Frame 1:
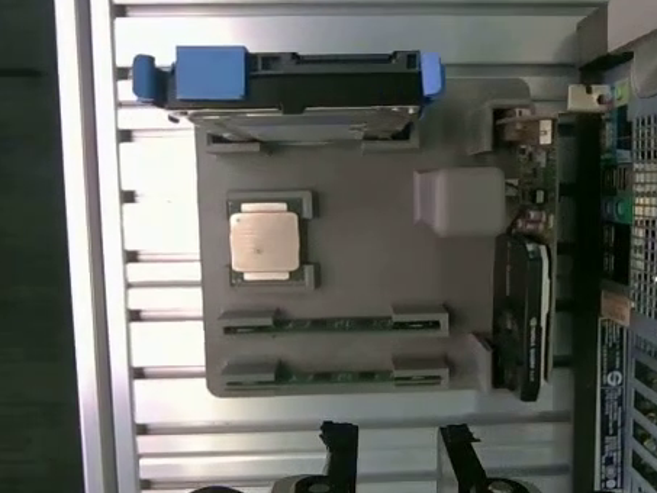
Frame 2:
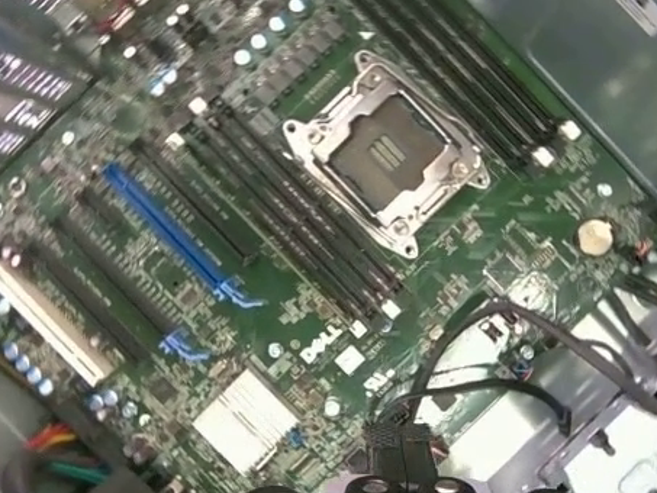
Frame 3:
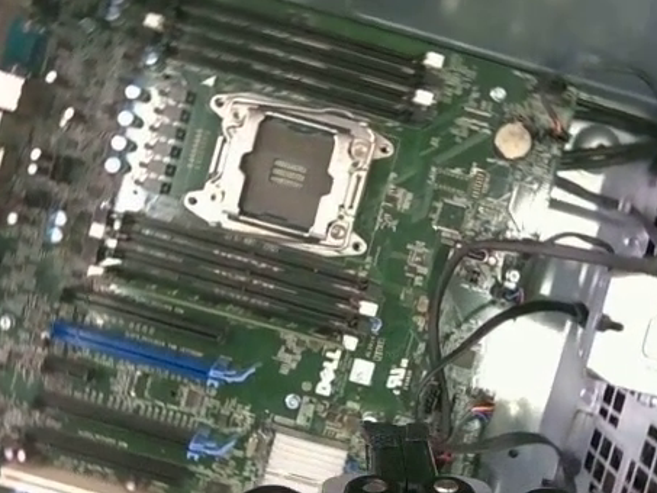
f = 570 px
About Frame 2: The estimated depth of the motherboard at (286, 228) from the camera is 0.316 m.
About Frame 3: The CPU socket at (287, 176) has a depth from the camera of 0.315 m.
